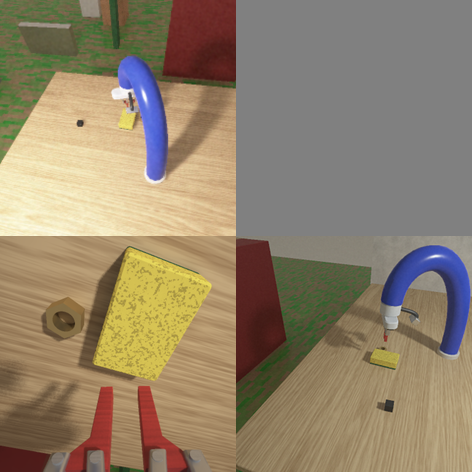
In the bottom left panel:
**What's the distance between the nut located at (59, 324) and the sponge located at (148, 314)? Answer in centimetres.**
9.2 centimetres

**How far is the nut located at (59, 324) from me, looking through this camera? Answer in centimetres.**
19.5 centimetres

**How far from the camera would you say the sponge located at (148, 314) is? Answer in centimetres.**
15.5 centimetres

